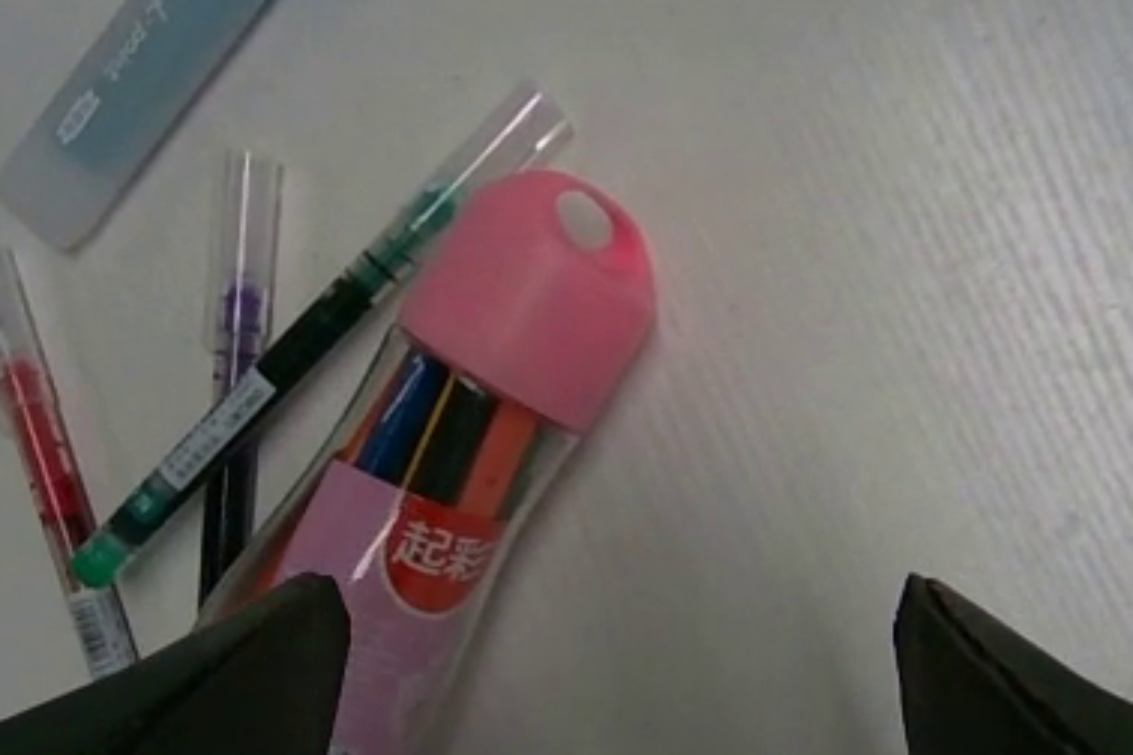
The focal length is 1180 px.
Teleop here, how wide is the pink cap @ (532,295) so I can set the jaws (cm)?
I'd put it at 4.2 centimetres.

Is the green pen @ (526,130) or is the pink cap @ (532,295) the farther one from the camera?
The green pen lies farther out.

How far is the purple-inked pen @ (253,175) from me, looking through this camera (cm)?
Roughly 25.6 centimetres from the viewpoint.

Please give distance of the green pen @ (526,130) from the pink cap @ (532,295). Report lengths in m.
It's about 0.053 metres.

